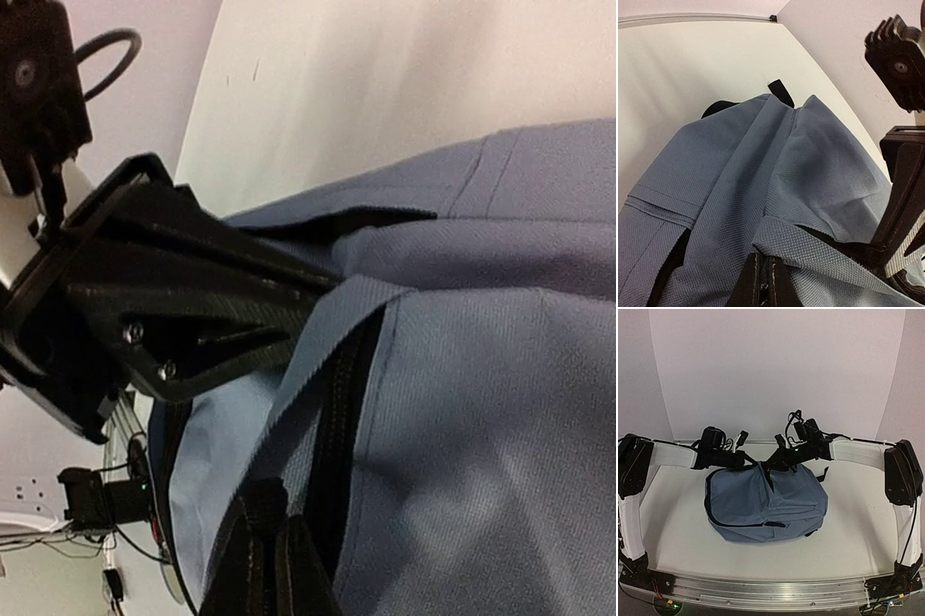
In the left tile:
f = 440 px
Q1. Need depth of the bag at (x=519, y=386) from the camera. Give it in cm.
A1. about 10.4 centimetres

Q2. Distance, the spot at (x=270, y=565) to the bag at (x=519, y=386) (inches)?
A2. about 2.9 inches

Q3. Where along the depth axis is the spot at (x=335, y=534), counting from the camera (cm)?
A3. about 11.3 centimetres

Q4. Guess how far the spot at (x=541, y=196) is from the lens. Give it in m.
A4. about 0.123 metres

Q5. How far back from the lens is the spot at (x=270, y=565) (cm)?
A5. about 7.4 centimetres

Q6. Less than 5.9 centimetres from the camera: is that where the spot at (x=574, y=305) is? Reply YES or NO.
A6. NO

